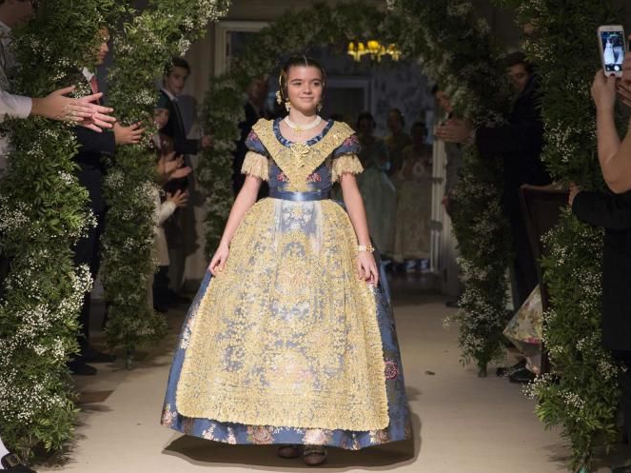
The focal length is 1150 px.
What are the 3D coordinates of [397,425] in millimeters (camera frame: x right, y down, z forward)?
(307, 710, 4333)

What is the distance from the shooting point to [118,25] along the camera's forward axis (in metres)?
7.47

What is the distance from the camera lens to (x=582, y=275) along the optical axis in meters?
4.15

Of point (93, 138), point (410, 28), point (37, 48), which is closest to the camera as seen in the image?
point (37, 48)

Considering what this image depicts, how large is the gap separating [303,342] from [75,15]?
4.74 ft

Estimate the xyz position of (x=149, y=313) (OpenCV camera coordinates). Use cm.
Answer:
(-94, 44, 653)

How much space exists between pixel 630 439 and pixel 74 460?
2072 millimetres

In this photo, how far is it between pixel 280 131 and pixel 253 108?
474 cm

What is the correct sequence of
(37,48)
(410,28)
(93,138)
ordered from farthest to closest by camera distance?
(410,28), (93,138), (37,48)

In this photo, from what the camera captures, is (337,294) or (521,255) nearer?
(337,294)

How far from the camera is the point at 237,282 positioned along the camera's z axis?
4.38 meters

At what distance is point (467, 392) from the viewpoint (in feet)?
19.3

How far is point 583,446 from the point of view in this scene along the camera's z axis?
4.22 metres

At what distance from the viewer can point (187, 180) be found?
9.30 m

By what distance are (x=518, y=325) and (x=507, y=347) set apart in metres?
0.98

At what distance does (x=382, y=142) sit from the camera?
11.6m

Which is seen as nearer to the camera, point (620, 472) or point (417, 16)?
point (620, 472)

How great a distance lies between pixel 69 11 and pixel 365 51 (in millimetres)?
8589

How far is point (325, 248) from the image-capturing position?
4384mm

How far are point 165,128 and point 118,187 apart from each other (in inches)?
63.8

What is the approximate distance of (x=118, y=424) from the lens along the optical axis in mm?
5031

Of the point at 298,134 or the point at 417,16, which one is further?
the point at 417,16

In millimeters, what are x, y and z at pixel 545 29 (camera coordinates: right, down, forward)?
(835, -753, 4181)
